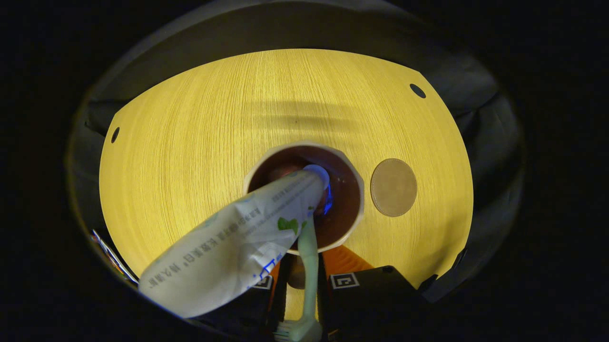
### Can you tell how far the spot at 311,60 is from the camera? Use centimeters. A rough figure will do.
approximately 22 cm

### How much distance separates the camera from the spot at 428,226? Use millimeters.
approximately 201 mm

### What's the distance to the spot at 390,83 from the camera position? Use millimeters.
approximately 234 mm

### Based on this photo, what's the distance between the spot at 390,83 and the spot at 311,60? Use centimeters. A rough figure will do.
approximately 18 cm

